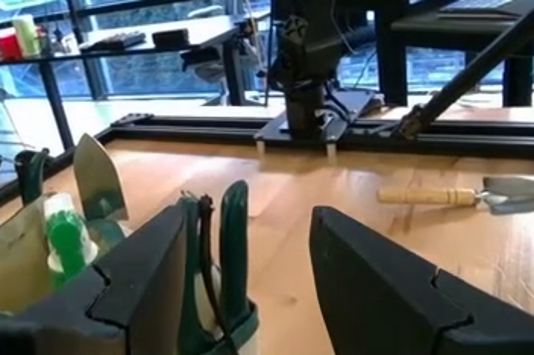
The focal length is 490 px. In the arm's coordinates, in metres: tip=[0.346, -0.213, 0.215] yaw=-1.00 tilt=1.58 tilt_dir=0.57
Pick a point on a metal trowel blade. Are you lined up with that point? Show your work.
Metal trowel blade: pixel (97, 173)
Spot straight below the gripper: below the image
Error right in the image ≈ -0.091 m
Error up in the image ≈ 0.214 m
Image right, in the arm's axes = (cos(yaw), sin(yaw)) = (cos(-1.00), sin(-1.00)) = (0.540, -0.841)
Image up, in the arm's axes = (-sin(yaw), cos(yaw)) = (0.841, 0.540)
Move = error right × image right + error up × image up = -0.091 × (0.540, -0.841) + 0.214 × (0.841, 0.540) = (0.131, 0.192) m
New position = tip + move = (0.346, -0.213) + (0.131, 0.192) = (0.477, -0.021) m
Length of the move = √(0.131² + 0.192²) = 0.232 m
Lined up (within 0.02 m)? 0.232 ≥ 0.02, so no
